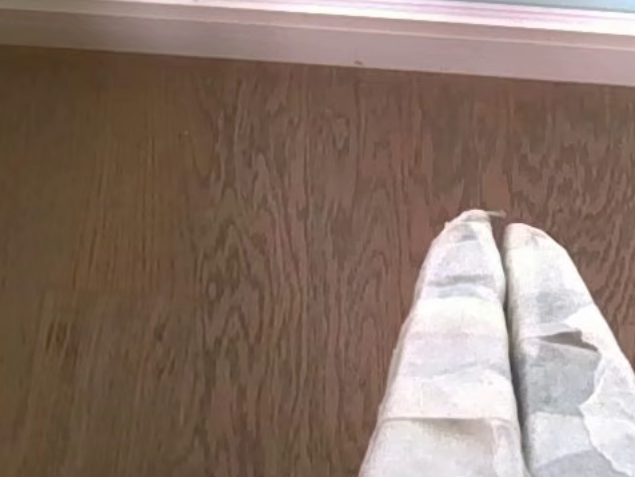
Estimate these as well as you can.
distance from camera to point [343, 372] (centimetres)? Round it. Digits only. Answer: 70
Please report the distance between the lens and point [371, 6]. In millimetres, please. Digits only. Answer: 723
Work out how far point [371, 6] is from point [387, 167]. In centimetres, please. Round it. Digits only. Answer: 13
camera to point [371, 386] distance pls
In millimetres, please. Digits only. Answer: 700
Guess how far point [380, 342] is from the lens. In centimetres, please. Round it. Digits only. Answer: 71
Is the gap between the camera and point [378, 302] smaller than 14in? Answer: No
